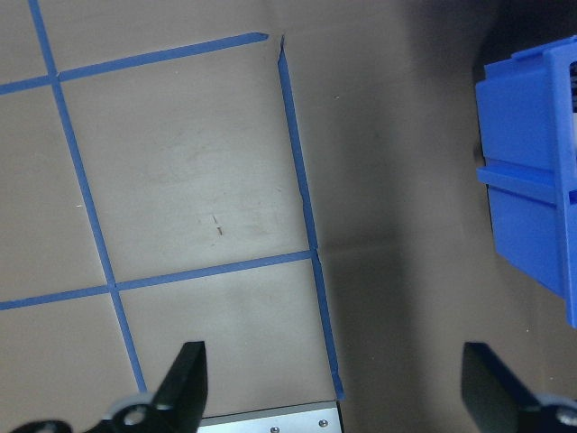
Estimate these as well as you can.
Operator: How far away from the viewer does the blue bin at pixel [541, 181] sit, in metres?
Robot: 0.319 m
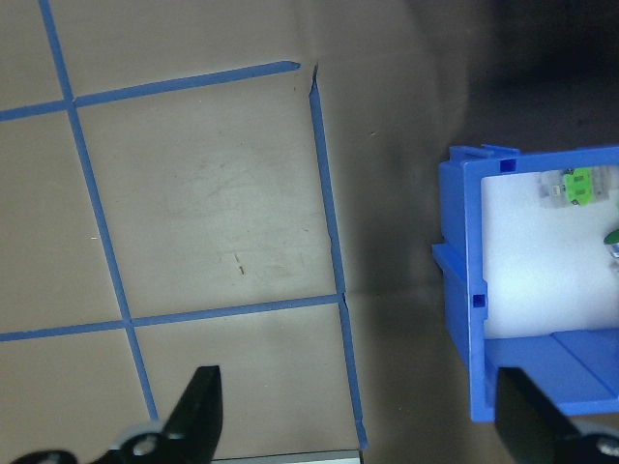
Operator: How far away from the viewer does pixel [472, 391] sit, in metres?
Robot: 0.340 m
